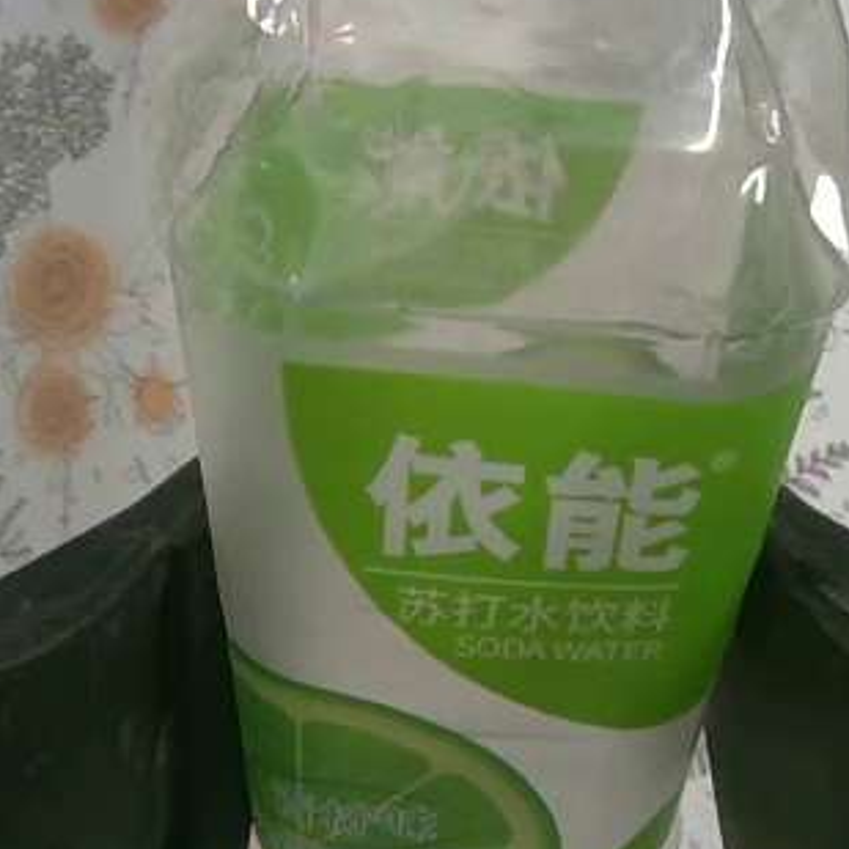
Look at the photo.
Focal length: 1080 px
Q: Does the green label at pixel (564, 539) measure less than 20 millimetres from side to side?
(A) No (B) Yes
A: A
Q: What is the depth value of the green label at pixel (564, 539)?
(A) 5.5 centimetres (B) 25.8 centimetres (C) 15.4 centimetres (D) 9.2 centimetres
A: D
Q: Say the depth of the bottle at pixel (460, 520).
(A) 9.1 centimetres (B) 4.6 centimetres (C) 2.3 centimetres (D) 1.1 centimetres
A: A
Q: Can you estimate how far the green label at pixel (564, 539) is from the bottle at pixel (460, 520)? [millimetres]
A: 9 millimetres.
